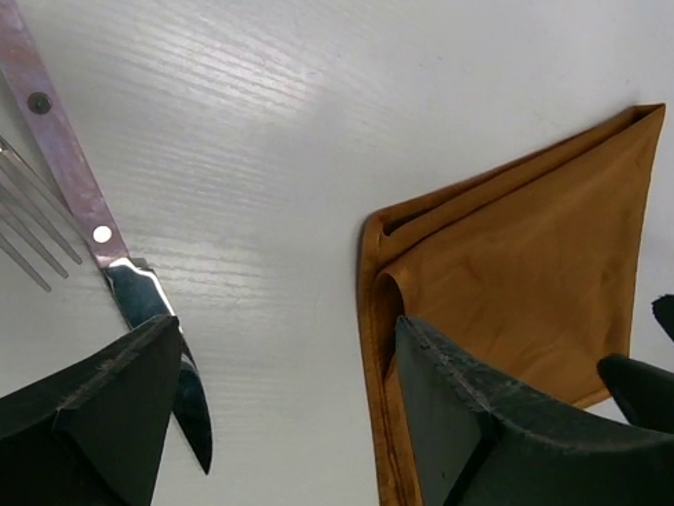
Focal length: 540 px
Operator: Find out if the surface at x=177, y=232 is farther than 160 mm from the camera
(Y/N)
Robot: Y
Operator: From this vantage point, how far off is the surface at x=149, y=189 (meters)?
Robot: 0.192
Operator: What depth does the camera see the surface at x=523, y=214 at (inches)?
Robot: 12.5
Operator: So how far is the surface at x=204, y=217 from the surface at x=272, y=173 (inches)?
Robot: 1.3
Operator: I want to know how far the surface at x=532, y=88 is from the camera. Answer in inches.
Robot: 11.5
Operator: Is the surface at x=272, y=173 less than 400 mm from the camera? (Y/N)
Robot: Y
